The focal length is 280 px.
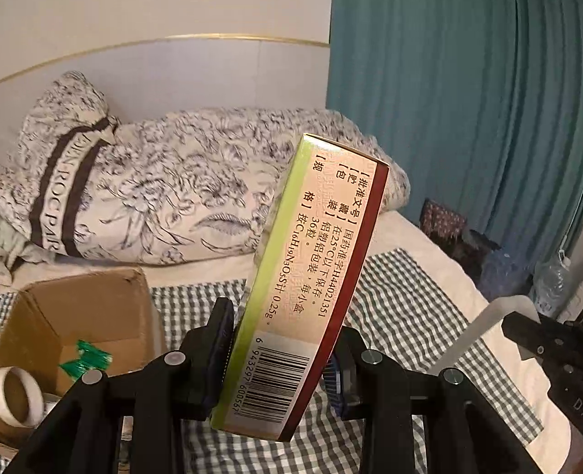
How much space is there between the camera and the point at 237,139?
2.546 feet

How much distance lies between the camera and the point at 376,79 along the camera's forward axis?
128.9 centimetres

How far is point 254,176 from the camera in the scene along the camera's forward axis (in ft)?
2.242

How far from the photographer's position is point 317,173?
8.1 cm

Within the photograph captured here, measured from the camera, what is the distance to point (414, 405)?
0.215 ft

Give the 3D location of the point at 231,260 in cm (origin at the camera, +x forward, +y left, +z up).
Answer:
(63.4, 13.7, -5.3)

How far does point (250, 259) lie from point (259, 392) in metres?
0.561

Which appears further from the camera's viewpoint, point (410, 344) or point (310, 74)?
point (310, 74)

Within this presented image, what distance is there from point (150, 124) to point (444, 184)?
189.3 cm

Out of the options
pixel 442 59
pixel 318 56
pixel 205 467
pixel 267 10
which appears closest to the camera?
pixel 205 467

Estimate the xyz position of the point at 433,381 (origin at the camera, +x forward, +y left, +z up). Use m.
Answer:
(0.071, -0.045, -0.045)

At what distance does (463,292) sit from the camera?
1.838 feet

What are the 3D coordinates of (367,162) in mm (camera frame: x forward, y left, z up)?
(82, -23, 23)

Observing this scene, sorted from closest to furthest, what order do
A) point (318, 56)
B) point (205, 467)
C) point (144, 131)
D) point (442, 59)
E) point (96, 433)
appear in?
1. point (96, 433)
2. point (205, 467)
3. point (144, 131)
4. point (318, 56)
5. point (442, 59)

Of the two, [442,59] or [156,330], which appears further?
[442,59]

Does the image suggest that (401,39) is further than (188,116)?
Yes

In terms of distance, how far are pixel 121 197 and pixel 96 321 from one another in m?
0.272

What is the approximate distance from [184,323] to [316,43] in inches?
50.01

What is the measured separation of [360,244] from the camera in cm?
8.3

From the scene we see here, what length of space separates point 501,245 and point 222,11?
8.316 feet

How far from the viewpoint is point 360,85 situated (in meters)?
1.287

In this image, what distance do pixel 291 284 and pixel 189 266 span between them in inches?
22.36

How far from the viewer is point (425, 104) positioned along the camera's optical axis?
1.435 metres
